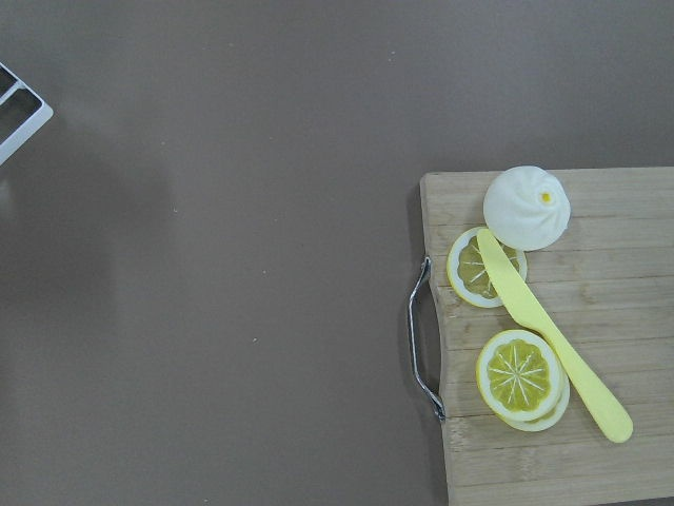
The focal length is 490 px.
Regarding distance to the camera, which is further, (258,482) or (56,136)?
(56,136)

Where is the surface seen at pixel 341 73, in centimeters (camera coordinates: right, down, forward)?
(0.3, -14.3, 38.4)

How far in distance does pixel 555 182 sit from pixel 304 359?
0.21 m

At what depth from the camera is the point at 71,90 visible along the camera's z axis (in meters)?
0.36

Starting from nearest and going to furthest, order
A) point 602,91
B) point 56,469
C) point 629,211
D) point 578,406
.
point 56,469 → point 578,406 → point 629,211 → point 602,91

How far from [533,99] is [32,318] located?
407 millimetres

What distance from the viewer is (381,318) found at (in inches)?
13.87

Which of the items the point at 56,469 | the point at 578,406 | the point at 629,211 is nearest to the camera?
the point at 56,469

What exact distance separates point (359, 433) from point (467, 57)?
302mm

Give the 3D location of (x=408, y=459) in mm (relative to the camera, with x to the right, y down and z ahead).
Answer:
(48, 139, 336)

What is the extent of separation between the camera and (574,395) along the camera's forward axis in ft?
1.12

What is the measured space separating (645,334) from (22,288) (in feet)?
1.45

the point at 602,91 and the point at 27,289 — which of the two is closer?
the point at 27,289

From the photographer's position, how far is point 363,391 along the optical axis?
34.2 cm

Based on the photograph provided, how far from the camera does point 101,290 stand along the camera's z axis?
1.112ft

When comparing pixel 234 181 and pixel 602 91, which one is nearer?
pixel 234 181

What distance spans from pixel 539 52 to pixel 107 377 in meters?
0.41

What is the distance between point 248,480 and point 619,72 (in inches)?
16.90

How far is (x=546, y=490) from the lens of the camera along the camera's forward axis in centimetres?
32.8

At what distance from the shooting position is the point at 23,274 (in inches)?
13.24

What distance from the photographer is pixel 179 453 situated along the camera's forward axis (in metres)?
0.32

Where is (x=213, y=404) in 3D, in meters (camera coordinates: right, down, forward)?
(-0.084, 0.100, 0.332)

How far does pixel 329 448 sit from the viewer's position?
13.13 inches
